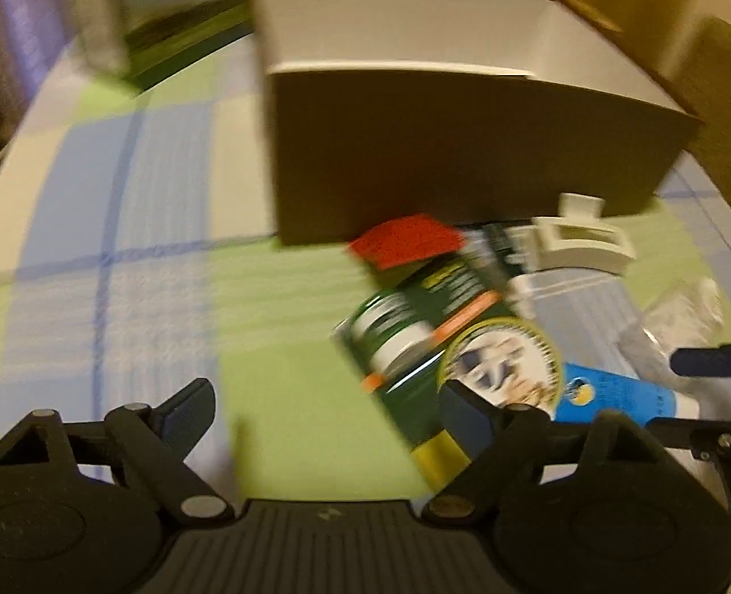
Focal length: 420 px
1. how far away is the spot at pixel (207, 436) from the camera in this shot
Options: 106 mm | 358 mm | 58 mm | 195 mm
195 mm
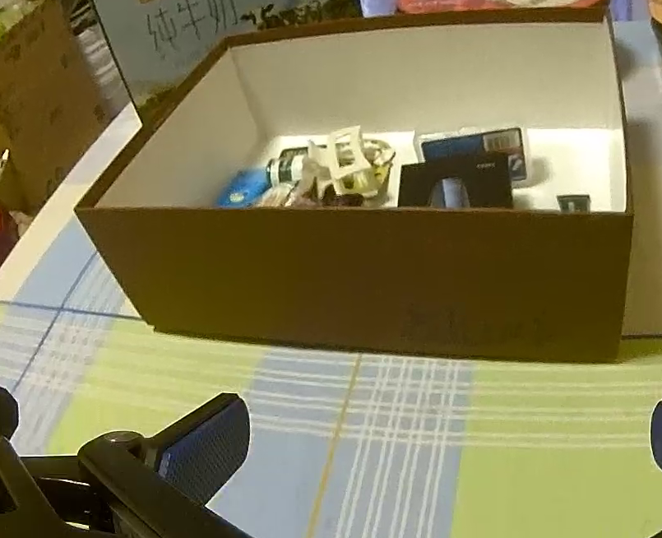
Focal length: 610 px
2. how far away is the spot at pixel (432, 39) from the camera in this shot
Options: 478 mm | 102 mm | 1035 mm | 221 mm
478 mm
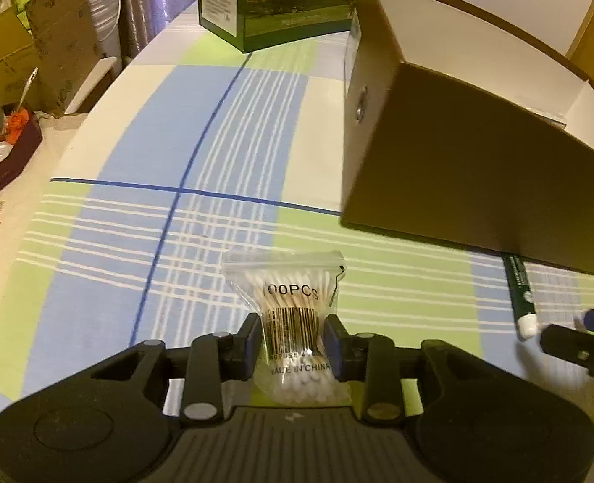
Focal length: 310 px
3. how far away is the spot at pixel (49, 228) from the camera in this shot
Options: 83 mm | 182 mm
182 mm
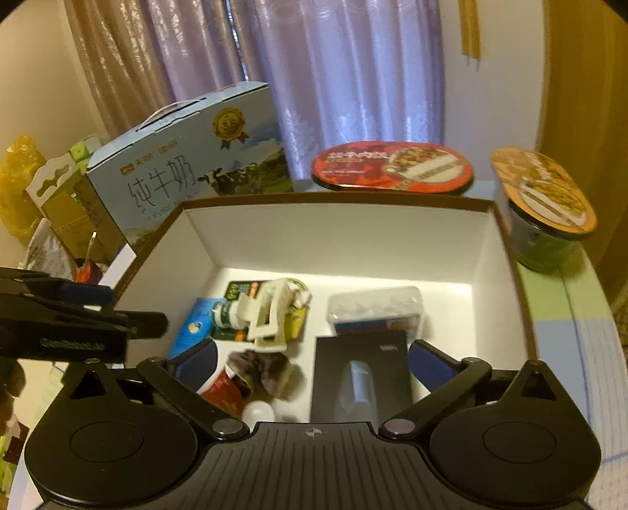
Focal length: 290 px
4. how far away is the spot at pixel (334, 356) from the camera in this shot
Options: 137 mm | 236 mm
236 mm
